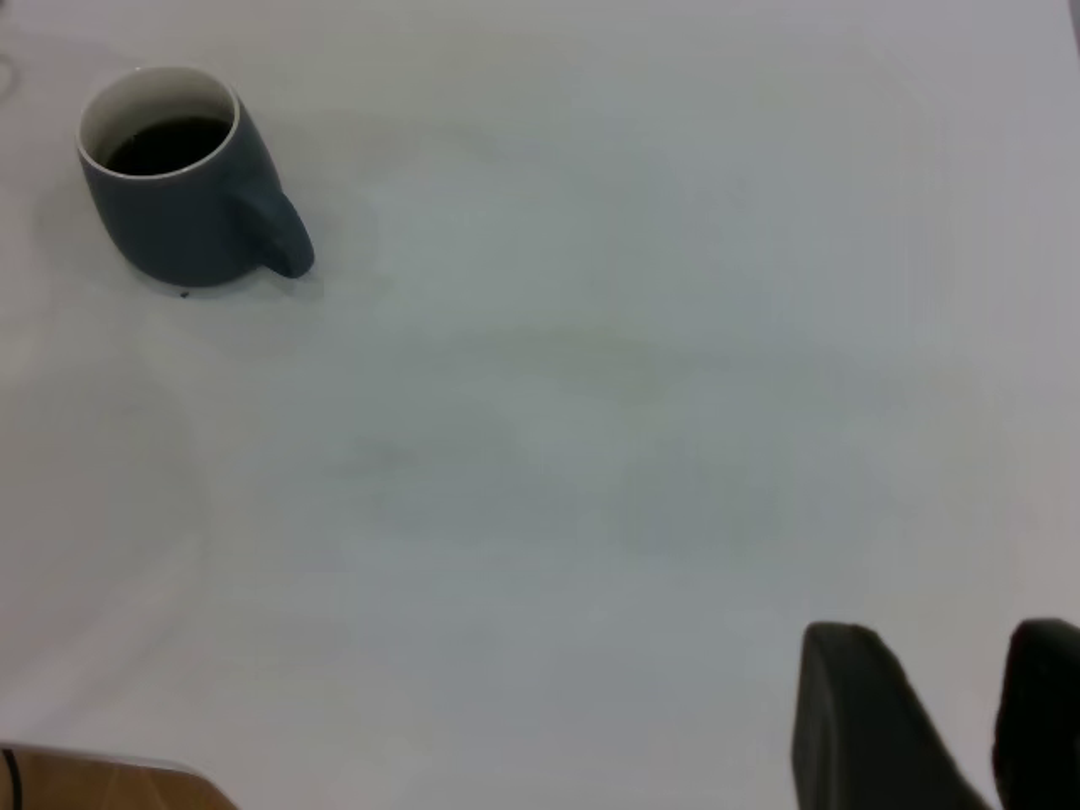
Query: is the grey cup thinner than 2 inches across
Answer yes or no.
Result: no
